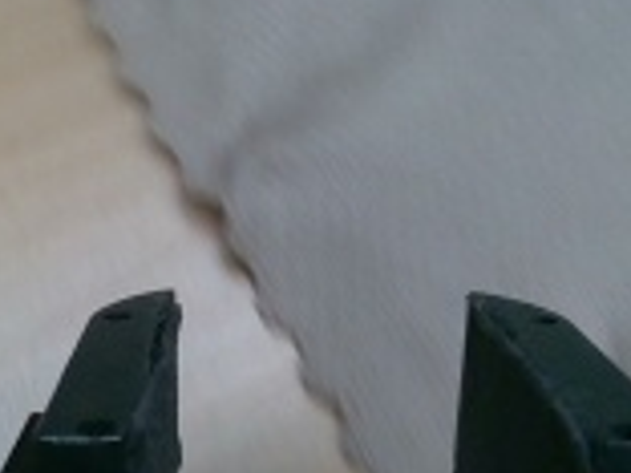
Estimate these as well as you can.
- pixel <74, 2> ↔ pixel <503, 50> distance (centimetres): 8.5
- pixel <446, 62> ↔ pixel <293, 232> distance (centimetres): 5.2
- pixel <576, 280> ↔ pixel <107, 103> distance (centimetres): 9.0
- pixel <74, 2> depth (from camera) (centimetres): 17.2
- closest between pixel <293, 232> and pixel <446, 62>: pixel <293, 232>
- camera-nearest of pixel <503, 50> and pixel <576, 280>: pixel <576, 280>
- pixel <107, 103> z-depth (centimetres): 16.1
- measured depth of pixel <277, 147> (centimetres): 16.2
